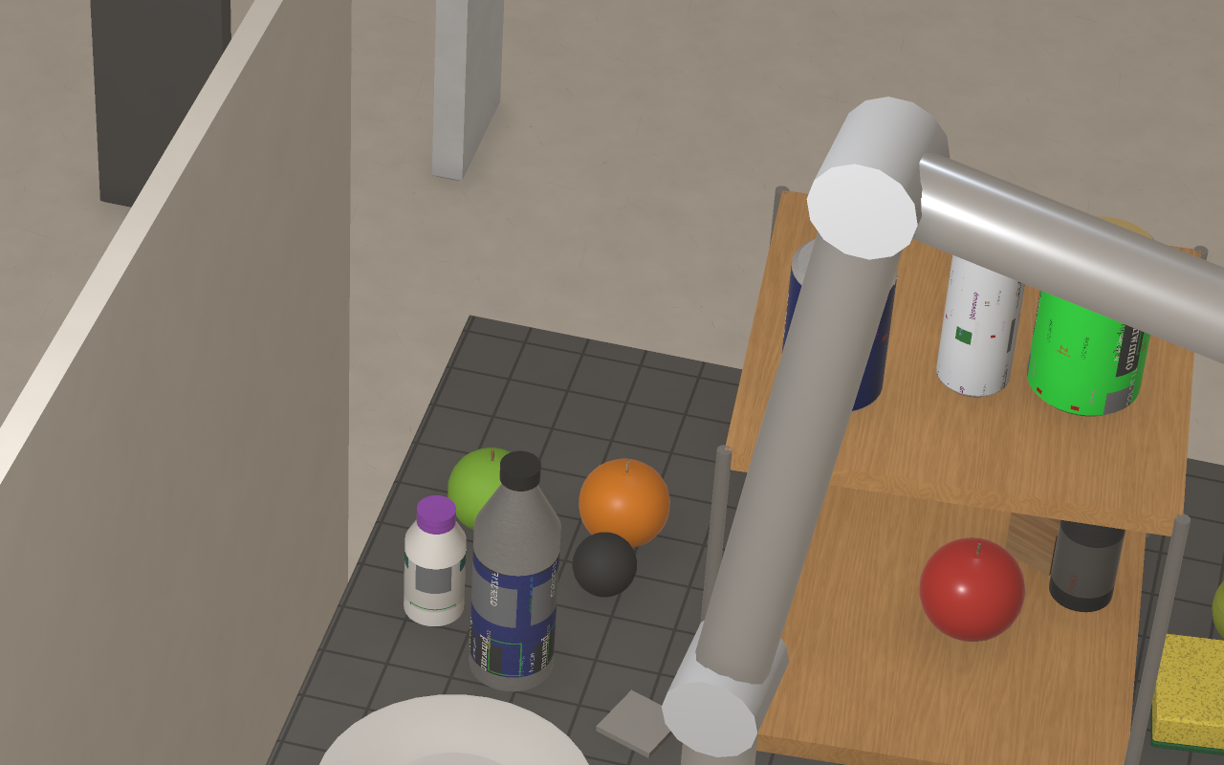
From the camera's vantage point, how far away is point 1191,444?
4082 mm

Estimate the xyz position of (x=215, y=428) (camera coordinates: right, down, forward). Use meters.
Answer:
(-0.304, 0.036, 2.728)

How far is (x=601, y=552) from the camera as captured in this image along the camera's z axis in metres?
2.75

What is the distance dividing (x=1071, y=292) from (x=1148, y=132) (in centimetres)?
248.2

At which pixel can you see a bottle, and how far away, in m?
(514, 580), 2.623 m

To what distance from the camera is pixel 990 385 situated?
2529mm

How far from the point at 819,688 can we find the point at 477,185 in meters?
1.79

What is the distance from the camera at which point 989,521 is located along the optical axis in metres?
2.85

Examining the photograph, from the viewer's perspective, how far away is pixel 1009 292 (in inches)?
97.47

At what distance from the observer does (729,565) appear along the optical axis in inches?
93.21

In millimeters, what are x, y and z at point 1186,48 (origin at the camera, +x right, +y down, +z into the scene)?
(759, -442, 4700)

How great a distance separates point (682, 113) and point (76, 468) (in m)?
2.21

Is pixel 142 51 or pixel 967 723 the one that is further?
pixel 142 51

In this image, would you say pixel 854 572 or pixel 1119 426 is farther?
pixel 854 572

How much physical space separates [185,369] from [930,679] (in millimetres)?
611

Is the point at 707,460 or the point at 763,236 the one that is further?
the point at 763,236

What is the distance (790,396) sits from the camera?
2.25 metres

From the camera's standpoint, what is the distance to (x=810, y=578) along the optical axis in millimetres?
2785
